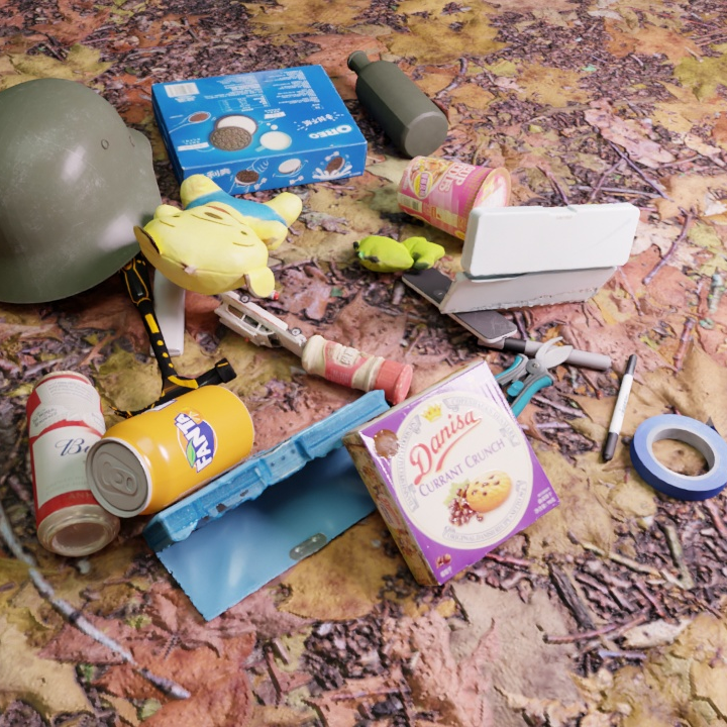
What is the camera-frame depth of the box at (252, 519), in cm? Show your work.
Edge pixels: (152, 548), (389, 406)
True size across the view ≈ 24.0 cm
Size in pixels = √((389 - 152)² + (548 - 406)²) = 276 px
Focal length ≈ 930 px
Distance from the camera = focal length × true size / size in pixels = 930 × 24.0 / 276 = 80.9 cm
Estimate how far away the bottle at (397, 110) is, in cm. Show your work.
Edge pixels: (348, 58), (438, 148)
True size across the view ≈ 17.2 cm
Size in pixels = √((438 - 348)² + (148 - 58)²) = 127 px
Distance from the camera = focal length × true size / size in pixels = 930 × 17.2 / 127 = 126.0 cm
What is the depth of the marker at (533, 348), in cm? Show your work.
Edge pixels: (479, 342), (611, 367)
True size across the view ≈ 14.1 cm
Size in pixels = √((611 - 479)² + (367 - 342)²) = 134 px
Distance from the camera = focal length × true size / size in pixels = 930 × 14.1 / 134 = 97.9 cm
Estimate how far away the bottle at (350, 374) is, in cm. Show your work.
Edge pixels: (301, 353), (410, 388)
True size across the view ≈ 11.4 cm
Size in pixels = √((410 - 301)² + (388 - 353)²) = 114 px
Distance from the camera = focal length × true size / size in pixels = 930 × 11.4 / 114 = 93.0 cm
